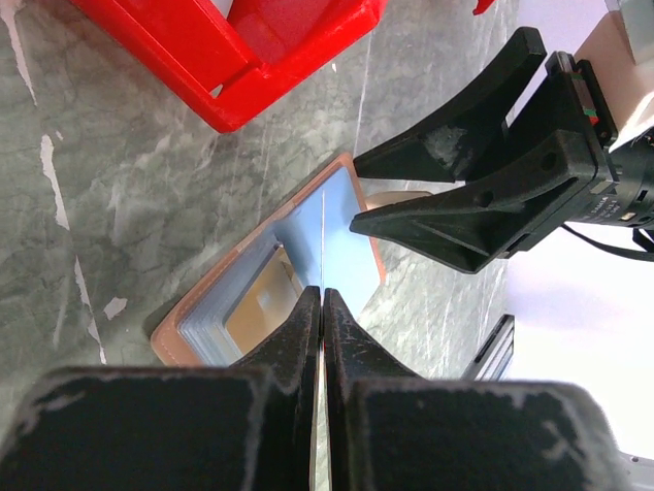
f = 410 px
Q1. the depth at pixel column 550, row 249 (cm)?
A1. 64.0 centimeters

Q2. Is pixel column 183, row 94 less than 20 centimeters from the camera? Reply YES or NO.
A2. YES

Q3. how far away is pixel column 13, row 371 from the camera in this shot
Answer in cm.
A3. 12.8 centimeters

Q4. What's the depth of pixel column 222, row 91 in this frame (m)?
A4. 0.136 meters

